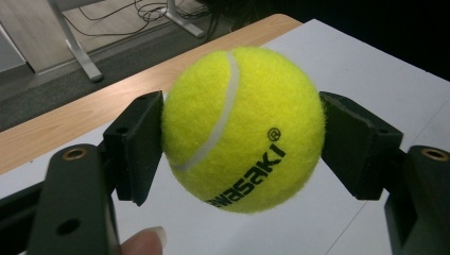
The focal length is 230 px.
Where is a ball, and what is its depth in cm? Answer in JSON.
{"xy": [244, 118], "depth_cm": 7.9}
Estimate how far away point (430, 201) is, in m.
0.06
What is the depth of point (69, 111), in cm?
36.3
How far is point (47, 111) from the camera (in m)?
1.19
